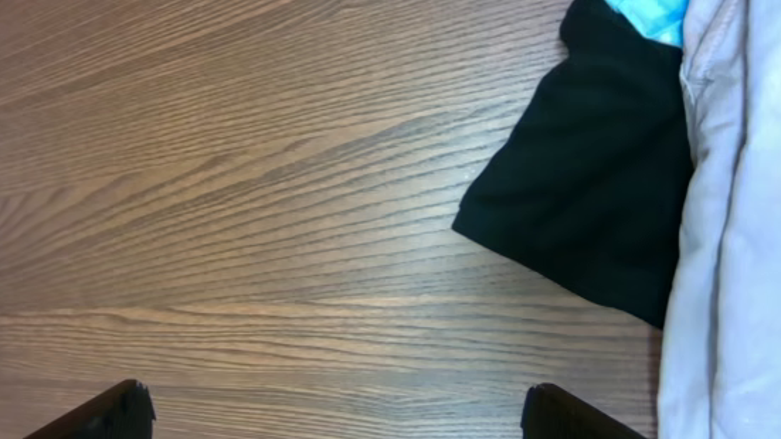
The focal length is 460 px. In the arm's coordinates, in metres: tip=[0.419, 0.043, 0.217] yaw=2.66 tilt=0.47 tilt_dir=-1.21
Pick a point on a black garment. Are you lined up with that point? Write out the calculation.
Black garment: pixel (571, 206)
Going straight down, the gripper lands at: (457, 252)
Error right in the image ≈ 0.064 m
Error up in the image ≈ 0.033 m
Image right, in the arm's axes = (cos(yaw), sin(yaw)) = (cos(2.66), sin(2.66)) = (-0.886, 0.463)
Image up, in the arm's axes = (-sin(yaw), cos(yaw)) = (-0.463, -0.886)
Move = error right × image right + error up × image up = 0.064 × (-0.886, 0.463) + 0.033 × (-0.463, -0.886) = (-0.072, 0.000) m
Target = tip + move = (0.419, 0.043) + (-0.072, 0.000) = (0.347, 0.043) m
Length of the move = √((-0.072)² + 0.000²) = 0.072 m
Lined up (within 0.02 m)? 0.072 ≥ 0.02, so no
